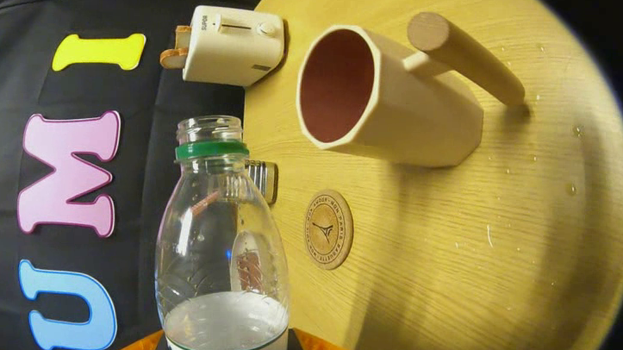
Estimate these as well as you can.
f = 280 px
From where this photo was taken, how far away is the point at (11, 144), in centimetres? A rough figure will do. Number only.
41
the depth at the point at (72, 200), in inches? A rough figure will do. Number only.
19
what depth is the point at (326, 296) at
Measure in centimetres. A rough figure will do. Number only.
28
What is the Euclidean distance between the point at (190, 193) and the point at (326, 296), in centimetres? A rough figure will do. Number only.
24
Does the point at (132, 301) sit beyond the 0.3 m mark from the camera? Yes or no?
Yes
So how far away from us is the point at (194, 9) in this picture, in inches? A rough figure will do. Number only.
28
